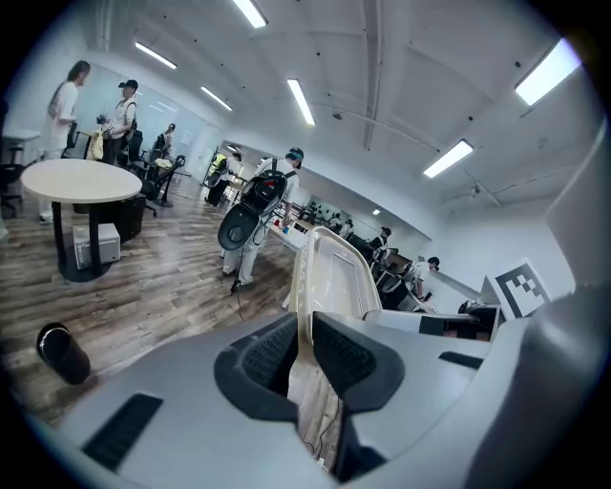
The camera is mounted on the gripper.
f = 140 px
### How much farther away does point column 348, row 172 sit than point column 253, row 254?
approximately 2.52 meters

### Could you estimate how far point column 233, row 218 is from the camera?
approximately 1.32 meters

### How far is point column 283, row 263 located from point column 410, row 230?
approximately 3.91 meters

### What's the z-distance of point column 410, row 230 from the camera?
approximately 3.95 meters

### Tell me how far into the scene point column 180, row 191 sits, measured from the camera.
approximately 3.48 meters

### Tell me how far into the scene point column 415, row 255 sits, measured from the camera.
approximately 3.82 meters

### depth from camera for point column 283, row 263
approximately 2.92 meters

